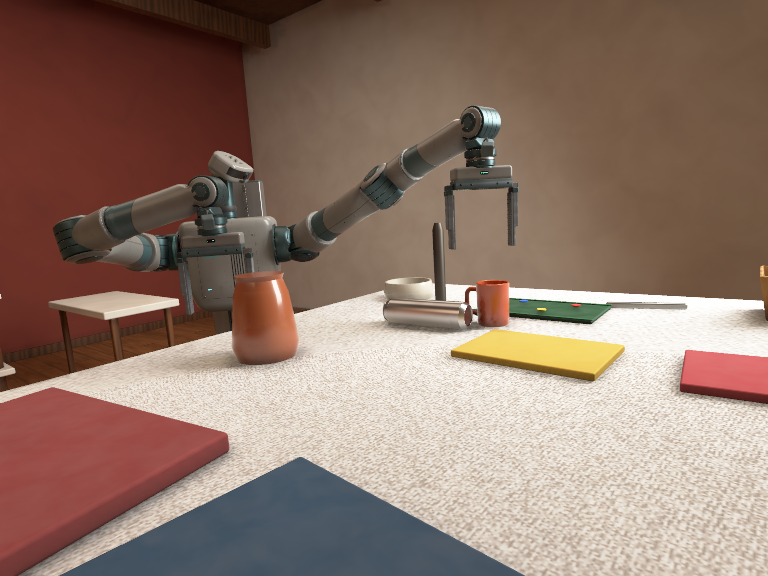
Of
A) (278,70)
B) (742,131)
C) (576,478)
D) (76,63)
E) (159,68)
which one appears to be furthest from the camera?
(278,70)

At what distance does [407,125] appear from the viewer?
4.354 meters

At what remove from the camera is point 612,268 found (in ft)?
11.367

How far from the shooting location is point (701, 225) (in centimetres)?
308.8

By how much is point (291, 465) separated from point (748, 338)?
2.929 ft

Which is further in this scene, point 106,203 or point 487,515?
point 106,203

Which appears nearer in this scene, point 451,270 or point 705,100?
point 705,100

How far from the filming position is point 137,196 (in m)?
4.752

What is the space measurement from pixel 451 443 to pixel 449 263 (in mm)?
3808

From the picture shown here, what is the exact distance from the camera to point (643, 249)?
10.891 ft

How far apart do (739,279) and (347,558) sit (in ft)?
11.578

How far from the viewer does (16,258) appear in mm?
4001

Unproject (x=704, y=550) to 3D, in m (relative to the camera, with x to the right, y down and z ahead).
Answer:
(0.252, 0.206, 0.370)

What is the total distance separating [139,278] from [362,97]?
9.502ft

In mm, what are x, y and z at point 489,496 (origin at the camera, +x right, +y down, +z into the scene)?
(102, 202, 456)

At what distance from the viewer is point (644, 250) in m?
3.317

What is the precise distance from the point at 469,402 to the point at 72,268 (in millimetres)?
4732

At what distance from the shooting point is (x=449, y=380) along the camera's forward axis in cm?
77.0

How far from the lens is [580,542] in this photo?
1.269ft

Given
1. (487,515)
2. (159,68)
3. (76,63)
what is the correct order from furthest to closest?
(159,68) → (76,63) → (487,515)

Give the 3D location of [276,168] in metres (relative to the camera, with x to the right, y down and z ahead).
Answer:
(-1.269, -1.411, 5.563)

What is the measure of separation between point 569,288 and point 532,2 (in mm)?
2165

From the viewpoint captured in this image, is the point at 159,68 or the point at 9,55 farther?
the point at 159,68
